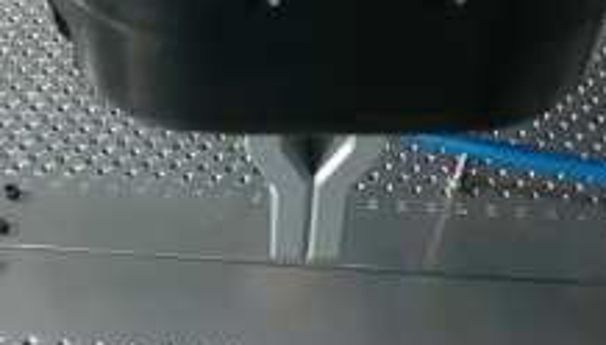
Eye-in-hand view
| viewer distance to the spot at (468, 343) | 51.3 cm |
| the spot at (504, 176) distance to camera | 60.7 cm |
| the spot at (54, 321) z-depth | 49.9 cm |
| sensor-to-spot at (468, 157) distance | 61.1 cm |
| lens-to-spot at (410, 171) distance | 60.5 cm |
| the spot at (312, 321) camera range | 51.4 cm |
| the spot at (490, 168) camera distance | 61.2 cm |
